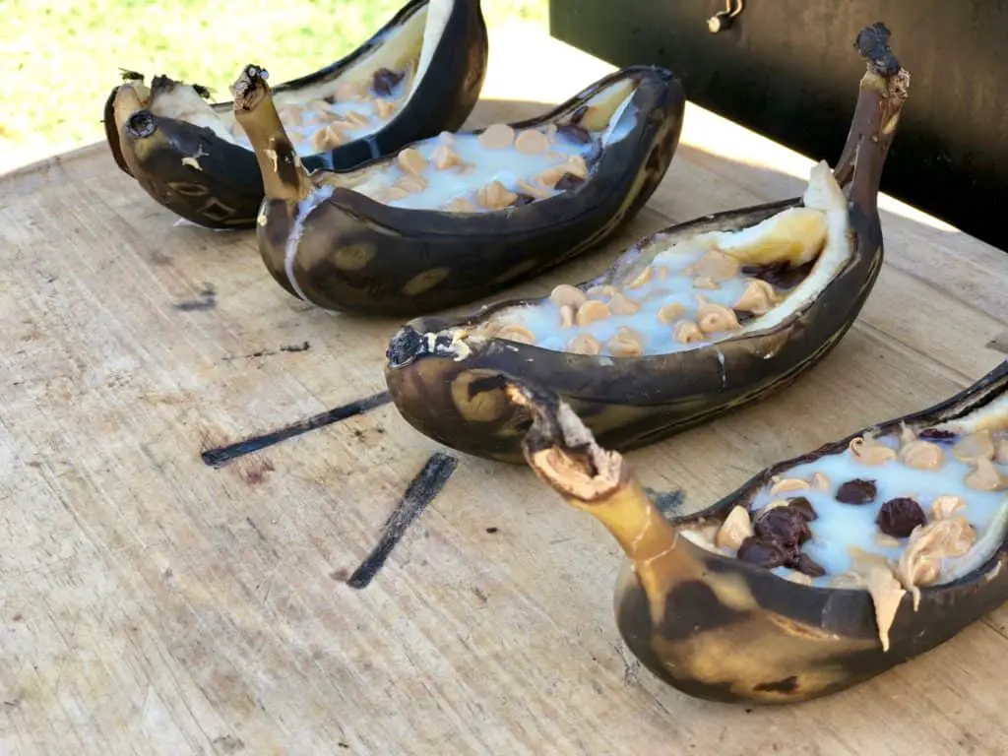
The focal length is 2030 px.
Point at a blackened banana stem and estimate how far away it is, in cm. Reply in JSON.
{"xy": [598, 484], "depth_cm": 46.7}
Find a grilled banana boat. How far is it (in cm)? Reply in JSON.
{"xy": [671, 310], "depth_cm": 60.8}
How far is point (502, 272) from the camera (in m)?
0.672
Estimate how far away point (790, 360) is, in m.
0.604
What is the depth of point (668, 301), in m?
0.614
